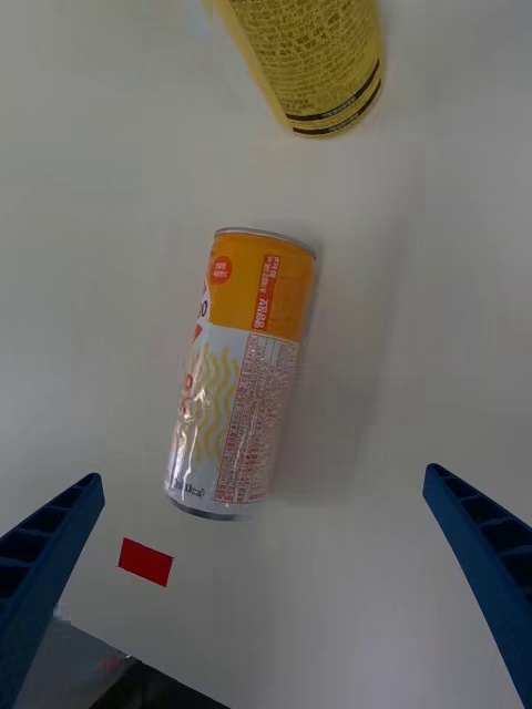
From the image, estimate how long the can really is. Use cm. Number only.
13.1
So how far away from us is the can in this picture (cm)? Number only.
19.5
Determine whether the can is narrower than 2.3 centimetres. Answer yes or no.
No
